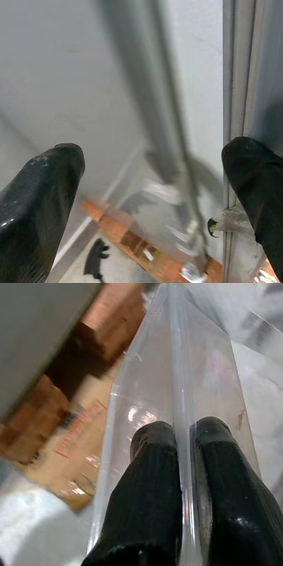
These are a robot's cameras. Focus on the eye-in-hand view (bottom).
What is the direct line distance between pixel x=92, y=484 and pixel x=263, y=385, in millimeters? I'd say 557 mm.
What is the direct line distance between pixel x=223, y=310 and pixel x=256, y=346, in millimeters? I'd say 158 mm.
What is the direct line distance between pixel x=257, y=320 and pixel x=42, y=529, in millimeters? I'd say 862 mm.
